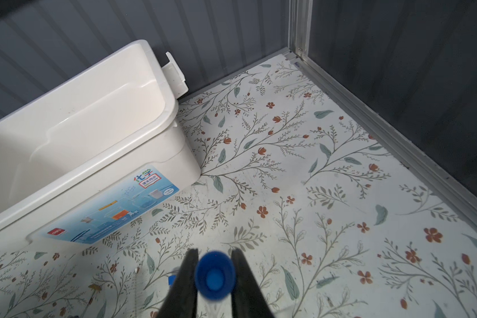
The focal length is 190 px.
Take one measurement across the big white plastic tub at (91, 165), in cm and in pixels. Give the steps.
Real size ≈ 25.8 cm
Edge pixels: (30, 102), (108, 233)
Apparent size = √((108 − 30)² + (233 − 102)²) = 152 px
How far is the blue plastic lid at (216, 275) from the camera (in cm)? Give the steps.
Real size ≈ 1.5 cm
Edge pixels: (195, 275), (235, 275)
Apparent size = 235 − 195 = 40 px
Depth = focal length × real size / apparent size = 190 × 1.5 / 40 = 7.1 cm
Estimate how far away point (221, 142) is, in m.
0.39
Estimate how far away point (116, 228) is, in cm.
33.8
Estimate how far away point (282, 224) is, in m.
0.28
